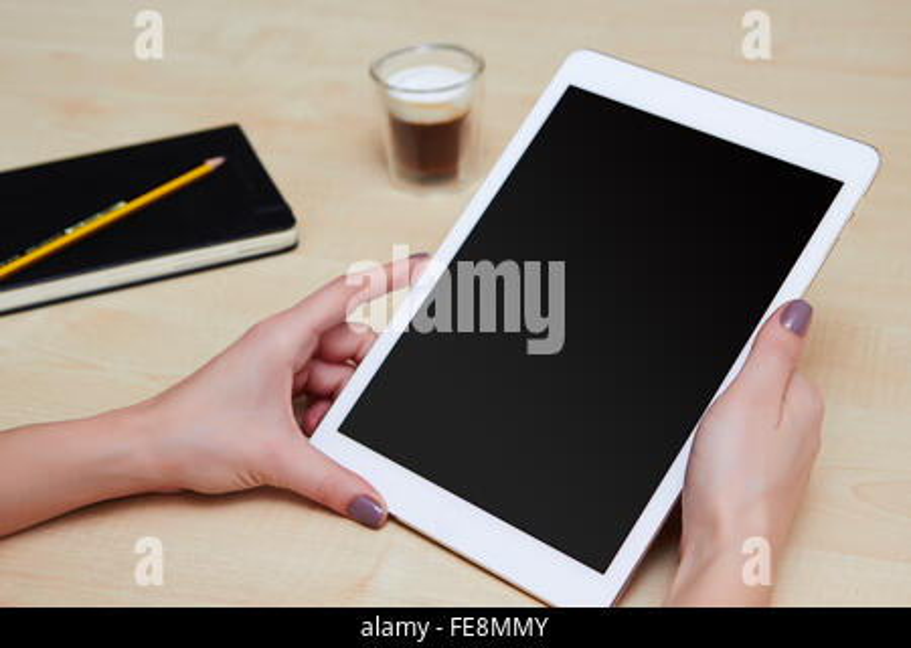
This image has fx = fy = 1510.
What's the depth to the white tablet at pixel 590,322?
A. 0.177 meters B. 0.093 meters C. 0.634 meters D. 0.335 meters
C
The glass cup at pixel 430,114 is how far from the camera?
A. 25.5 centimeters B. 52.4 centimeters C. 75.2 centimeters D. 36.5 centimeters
C
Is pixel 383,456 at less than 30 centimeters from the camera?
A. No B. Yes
A
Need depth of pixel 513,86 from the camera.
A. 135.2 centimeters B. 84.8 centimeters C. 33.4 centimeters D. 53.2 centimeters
B
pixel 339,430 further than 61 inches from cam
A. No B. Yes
A
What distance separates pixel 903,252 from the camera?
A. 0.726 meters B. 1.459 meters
A
